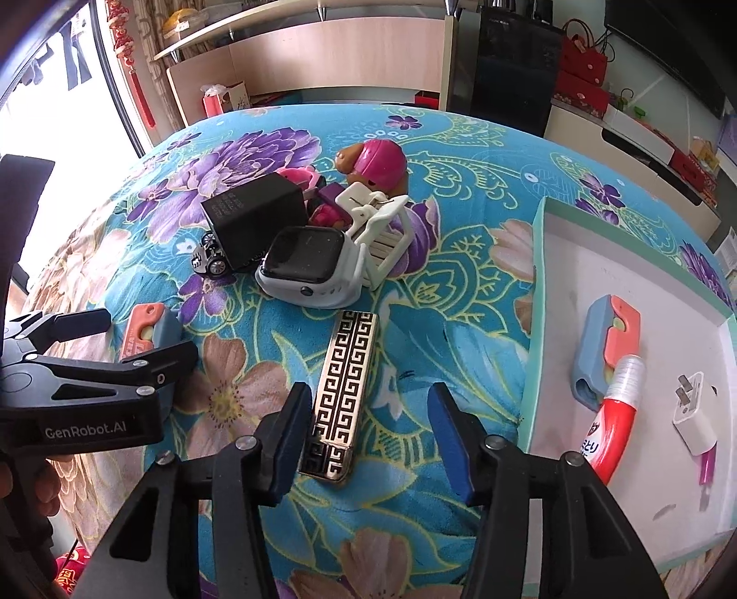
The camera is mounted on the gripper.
Could you figure out which of the flowery cloth at (437, 331) and the white watch at (306, 265) is farther away?
the flowery cloth

The spot at (394, 87) — depth? In centimetres, please.
around 102.1 centimetres

For this image, determine the depth of the spot at (314, 404). In centimetres, please.
around 12.0 centimetres

Estimate depth: the spot at (311, 528). In centimetres, please.
around 9.5 centimetres

